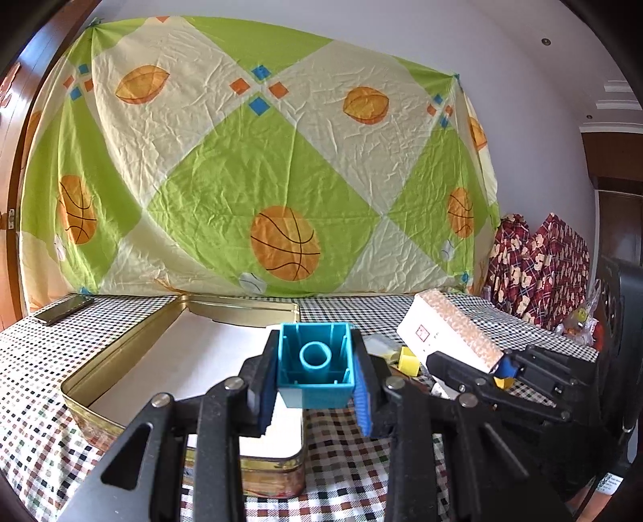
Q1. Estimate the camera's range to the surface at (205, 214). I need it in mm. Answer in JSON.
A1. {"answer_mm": 455}

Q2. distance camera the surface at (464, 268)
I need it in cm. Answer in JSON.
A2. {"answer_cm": 68.5}

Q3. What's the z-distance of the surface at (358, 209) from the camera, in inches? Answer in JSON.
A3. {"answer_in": 21.8}

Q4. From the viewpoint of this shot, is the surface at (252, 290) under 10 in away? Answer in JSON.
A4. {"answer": false}

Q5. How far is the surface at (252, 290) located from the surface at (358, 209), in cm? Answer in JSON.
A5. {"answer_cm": 30.8}

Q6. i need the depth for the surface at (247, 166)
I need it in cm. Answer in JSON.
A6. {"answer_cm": 45.9}

